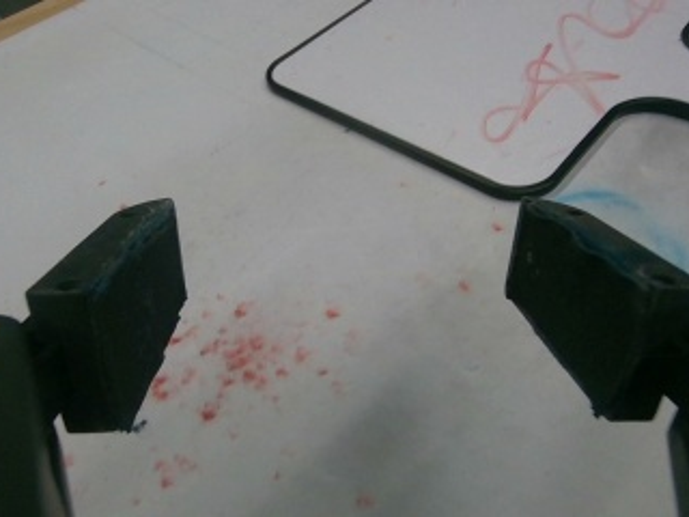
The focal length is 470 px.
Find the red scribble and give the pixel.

[558, 80]

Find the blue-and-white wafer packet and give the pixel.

The camera can't see the blue-and-white wafer packet from here.

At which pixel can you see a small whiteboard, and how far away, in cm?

[448, 89], 22.0 cm

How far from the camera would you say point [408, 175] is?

It's roughly 19.2 cm from the lens.

